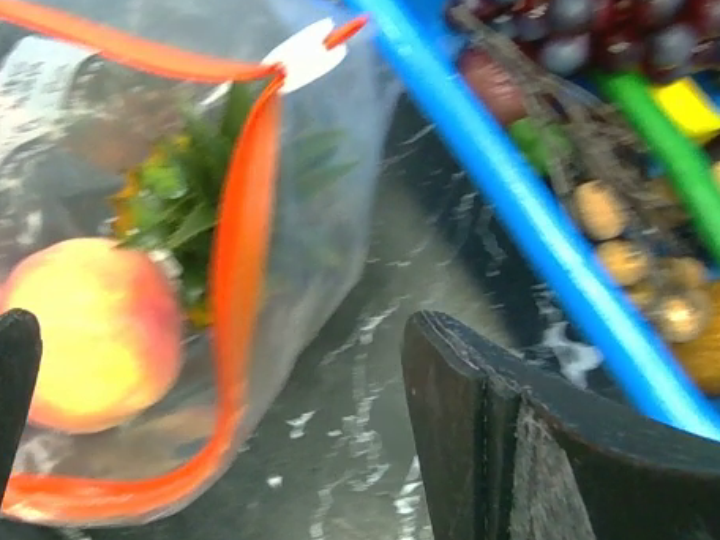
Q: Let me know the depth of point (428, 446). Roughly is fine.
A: 0.13 meters.
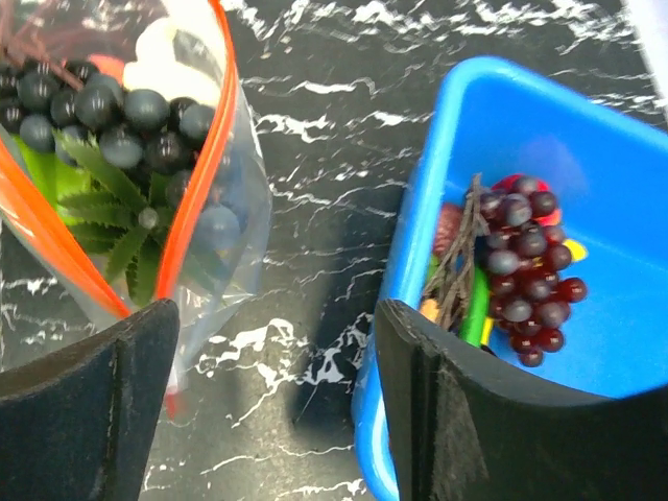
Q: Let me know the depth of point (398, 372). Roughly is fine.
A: 0.12 meters.
